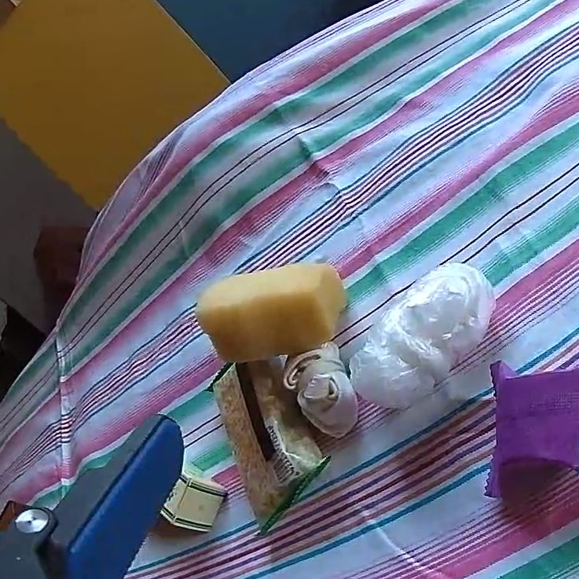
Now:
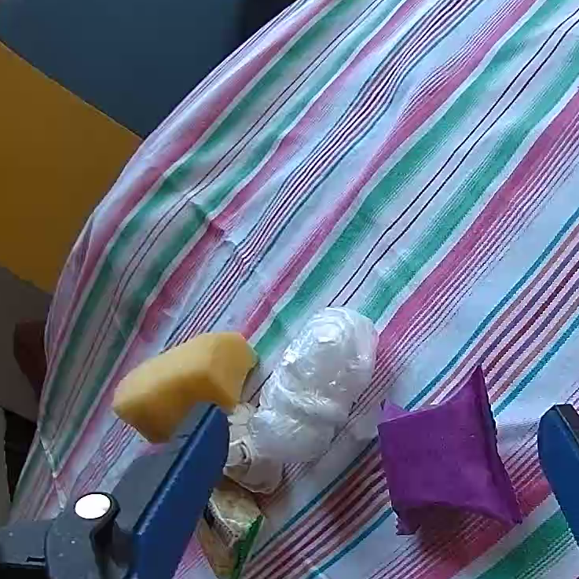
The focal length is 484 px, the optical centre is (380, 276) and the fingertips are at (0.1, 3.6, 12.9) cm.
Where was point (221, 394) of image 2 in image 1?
[317, 323]
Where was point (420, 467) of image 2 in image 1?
[544, 424]
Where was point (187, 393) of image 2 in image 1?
[280, 314]
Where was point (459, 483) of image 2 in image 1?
[577, 446]
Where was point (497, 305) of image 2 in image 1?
out of view
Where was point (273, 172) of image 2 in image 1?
[392, 130]
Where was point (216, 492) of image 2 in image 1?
[280, 429]
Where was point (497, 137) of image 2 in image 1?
out of view
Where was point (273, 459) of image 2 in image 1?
[361, 400]
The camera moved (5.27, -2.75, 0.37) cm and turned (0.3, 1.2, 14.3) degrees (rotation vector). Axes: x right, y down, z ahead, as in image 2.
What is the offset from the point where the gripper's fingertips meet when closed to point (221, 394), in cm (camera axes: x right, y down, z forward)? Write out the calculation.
In image 1: (317, 323)
Lens distortion: too large to triangulate
Depth by eye ≈ 23.1 cm
Right of the camera ≈ -8.1 cm
Down from the camera ≈ 6.0 cm
From the fingertips = (right, down, depth) - fingertips = (-8.1, 6.0, 23.1) - (0.1, 3.6, 12.9) = (-8.2, 2.4, 10.2) cm
Between the fingers? no
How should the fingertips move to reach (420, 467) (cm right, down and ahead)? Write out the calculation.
In image 1: (544, 424)
Lens distortion: too large to triangulate
Depth by eye ≈ 16.1 cm
Right of the camera ≈ 1.4 cm
Down from the camera ≈ 6.7 cm
From the fingertips = (right, down, depth) - fingertips = (1.4, 6.7, 16.1) - (0.1, 3.6, 12.9) = (1.3, 3.1, 3.2) cm
Between the fingers? no
